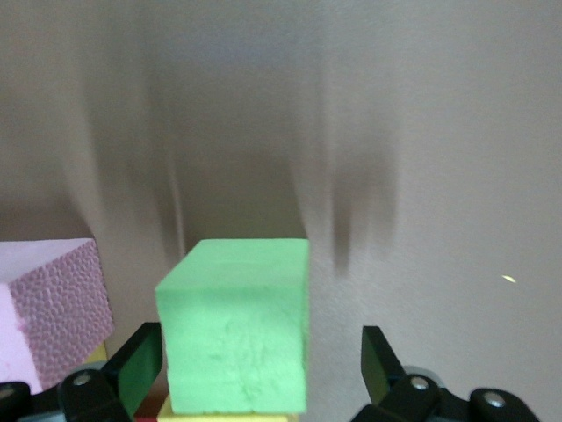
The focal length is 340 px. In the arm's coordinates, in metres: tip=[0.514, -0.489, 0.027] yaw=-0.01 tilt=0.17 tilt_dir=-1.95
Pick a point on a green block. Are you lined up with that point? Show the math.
Green block: at (235, 325)
Where the gripper would land: (262, 343)
Gap right in the picture: about -0.005 m
Gap up in the picture: about 0.030 m
Picture right, in the arm's axes = (cos(yaw), sin(yaw)) = (cos(-0.01), sin(-0.01)) = (1.000, -0.010)
Picture up, in the arm's axes = (-sin(yaw), cos(yaw)) = (0.010, 1.000)
Move = gap right * picture right + gap up * picture up = -0.005 * (1.000, -0.010) + 0.030 * (0.010, 1.000) = (-0.005, 0.030) m
Target = tip + move = (0.514, -0.489) + (-0.005, 0.030) = (0.509, -0.459) m
Distance to move = sqrt((-0.005)^2 + 0.030^2) = 0.030 m
Lined up (within 0.02 m)? 0.030 >= 0.02, so no
